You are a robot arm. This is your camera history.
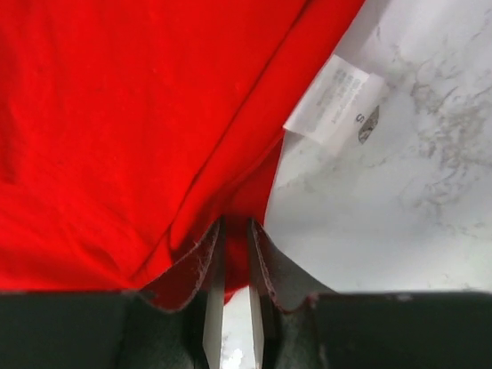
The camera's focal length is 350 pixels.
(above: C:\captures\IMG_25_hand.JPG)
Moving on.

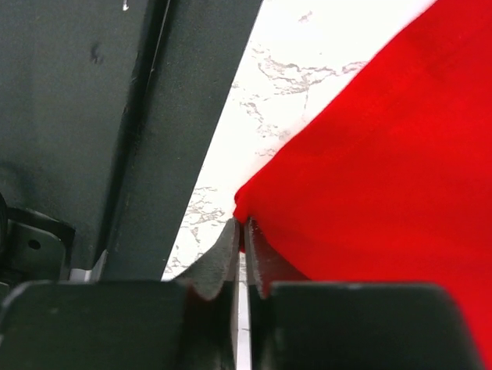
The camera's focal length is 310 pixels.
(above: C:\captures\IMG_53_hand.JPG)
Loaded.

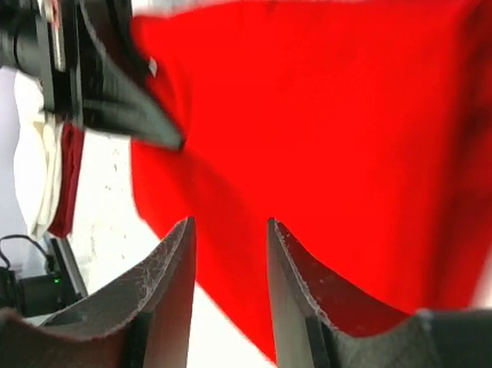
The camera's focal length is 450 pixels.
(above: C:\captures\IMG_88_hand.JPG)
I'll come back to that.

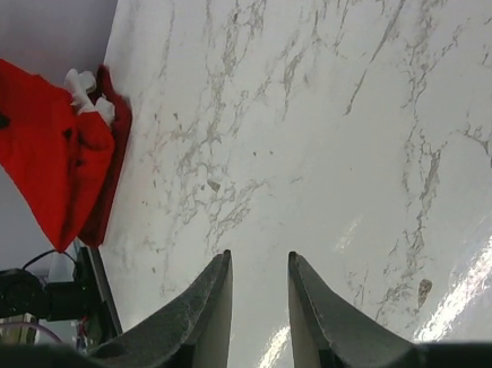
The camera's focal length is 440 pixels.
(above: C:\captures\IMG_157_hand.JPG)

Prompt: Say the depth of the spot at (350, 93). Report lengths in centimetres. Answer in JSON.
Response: {"result_cm": 28.3}

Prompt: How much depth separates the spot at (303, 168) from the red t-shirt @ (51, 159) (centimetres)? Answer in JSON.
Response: {"result_cm": 31.7}

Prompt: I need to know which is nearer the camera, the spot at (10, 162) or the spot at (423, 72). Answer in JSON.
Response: {"result": "spot at (423, 72)"}

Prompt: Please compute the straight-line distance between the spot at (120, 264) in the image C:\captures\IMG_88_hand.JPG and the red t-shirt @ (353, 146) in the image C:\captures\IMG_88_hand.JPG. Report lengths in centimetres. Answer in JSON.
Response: {"result_cm": 38.6}

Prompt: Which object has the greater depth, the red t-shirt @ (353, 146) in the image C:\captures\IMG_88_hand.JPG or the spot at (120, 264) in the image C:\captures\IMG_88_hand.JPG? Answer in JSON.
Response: {"result": "spot at (120, 264) in the image C:\\captures\\IMG_88_hand.JPG"}

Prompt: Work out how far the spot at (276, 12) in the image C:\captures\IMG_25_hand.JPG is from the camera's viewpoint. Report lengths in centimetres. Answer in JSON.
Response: {"result_cm": 11.2}

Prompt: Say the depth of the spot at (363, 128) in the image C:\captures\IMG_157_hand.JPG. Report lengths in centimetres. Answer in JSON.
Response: {"result_cm": 27.0}

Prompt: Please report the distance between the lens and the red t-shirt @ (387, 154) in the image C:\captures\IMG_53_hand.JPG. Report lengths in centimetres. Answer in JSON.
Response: {"result_cm": 12.9}

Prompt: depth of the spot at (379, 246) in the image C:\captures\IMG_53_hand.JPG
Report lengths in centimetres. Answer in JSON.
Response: {"result_cm": 14.8}

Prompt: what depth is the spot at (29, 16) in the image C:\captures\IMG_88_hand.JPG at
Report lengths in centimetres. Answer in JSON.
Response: {"result_cm": 32.3}

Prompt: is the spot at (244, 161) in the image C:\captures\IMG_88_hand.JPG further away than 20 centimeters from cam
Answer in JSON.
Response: {"result": true}

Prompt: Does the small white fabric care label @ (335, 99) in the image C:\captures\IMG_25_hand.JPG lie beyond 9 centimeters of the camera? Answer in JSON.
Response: {"result": true}

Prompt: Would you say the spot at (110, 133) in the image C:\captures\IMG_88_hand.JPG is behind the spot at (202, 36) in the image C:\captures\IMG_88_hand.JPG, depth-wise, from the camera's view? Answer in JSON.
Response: {"result": true}

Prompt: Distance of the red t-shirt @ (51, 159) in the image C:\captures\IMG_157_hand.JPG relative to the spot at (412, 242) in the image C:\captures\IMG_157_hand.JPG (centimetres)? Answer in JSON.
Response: {"result_cm": 54.2}

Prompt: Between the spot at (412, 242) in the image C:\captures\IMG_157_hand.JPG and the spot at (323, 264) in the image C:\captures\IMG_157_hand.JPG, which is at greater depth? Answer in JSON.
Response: {"result": "spot at (323, 264) in the image C:\\captures\\IMG_157_hand.JPG"}

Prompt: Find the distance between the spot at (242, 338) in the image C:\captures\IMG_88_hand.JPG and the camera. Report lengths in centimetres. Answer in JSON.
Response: {"result_cm": 33.0}

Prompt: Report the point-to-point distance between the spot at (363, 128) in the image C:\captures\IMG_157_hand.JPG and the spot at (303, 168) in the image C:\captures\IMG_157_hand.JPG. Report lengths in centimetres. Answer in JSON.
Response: {"result_cm": 5.9}

